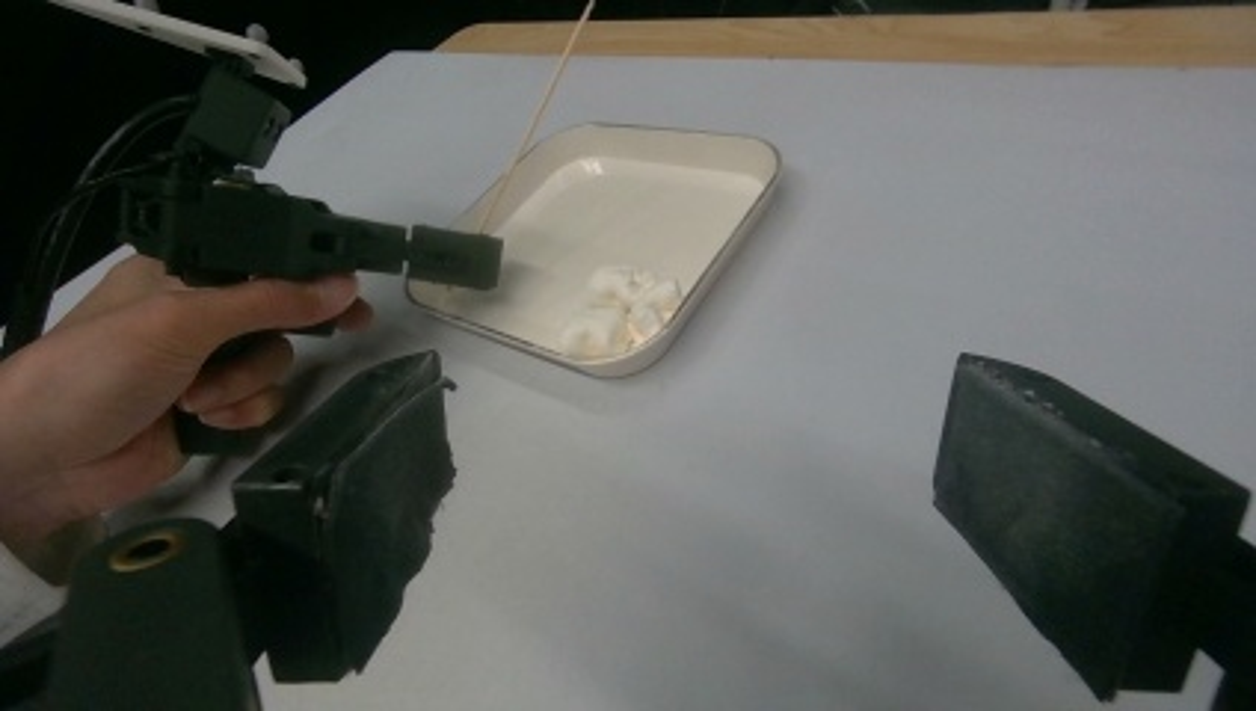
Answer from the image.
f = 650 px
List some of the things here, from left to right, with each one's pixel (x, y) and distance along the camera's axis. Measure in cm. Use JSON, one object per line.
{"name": "white cotton ball", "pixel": [593, 330], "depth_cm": 25.6}
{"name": "white cotton ball", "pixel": [608, 282], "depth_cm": 27.2}
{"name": "white cotton ball", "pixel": [644, 321], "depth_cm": 24.8}
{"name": "white cotton ball", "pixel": [665, 297], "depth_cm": 25.2}
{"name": "white tray", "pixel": [673, 202], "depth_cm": 32.2}

